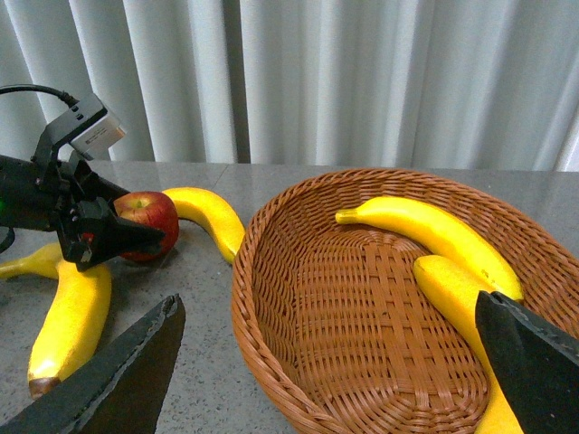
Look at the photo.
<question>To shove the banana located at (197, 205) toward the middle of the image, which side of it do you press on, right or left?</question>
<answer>left</answer>
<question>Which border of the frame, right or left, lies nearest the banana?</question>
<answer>left</answer>
